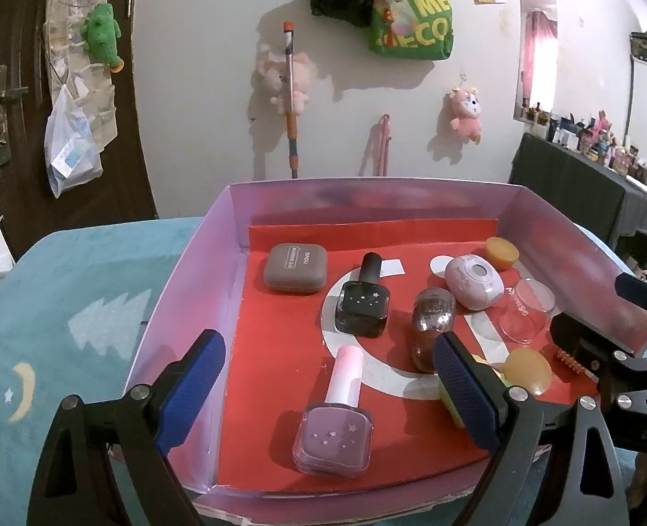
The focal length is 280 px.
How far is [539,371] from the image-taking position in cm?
12.9

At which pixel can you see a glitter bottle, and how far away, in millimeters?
[432,319], 166 millimeters

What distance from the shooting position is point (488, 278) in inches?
7.63

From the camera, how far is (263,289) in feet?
0.723

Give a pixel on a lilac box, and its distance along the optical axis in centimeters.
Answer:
[184,294], 13.7 centimeters

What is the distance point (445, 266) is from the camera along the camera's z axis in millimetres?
242

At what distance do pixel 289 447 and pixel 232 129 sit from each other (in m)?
1.153

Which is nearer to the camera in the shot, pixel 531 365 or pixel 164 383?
pixel 164 383

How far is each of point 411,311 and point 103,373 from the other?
23.7 cm

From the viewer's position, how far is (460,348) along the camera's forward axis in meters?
0.093

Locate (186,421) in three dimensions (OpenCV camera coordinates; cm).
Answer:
(-4.4, 5.2, 7.3)

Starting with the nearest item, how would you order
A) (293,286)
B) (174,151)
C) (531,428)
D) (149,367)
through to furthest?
1. (531,428)
2. (149,367)
3. (293,286)
4. (174,151)

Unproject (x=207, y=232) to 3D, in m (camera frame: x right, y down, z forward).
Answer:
(-0.079, -0.021, 0.178)

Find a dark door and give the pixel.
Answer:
[7,149]

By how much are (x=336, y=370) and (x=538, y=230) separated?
256mm

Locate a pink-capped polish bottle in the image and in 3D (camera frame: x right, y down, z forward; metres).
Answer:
(334, 431), at (0.005, 0.076, 0.111)

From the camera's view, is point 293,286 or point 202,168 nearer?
point 293,286

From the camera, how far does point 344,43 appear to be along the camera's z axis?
0.830 m

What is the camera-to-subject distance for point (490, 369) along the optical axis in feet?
0.256

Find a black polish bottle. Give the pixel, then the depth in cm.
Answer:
(364,305), 18.1 cm

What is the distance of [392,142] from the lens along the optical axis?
1.094 meters

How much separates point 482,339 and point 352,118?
1.063 meters

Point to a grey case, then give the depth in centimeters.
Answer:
(296, 268), 21.3 centimeters
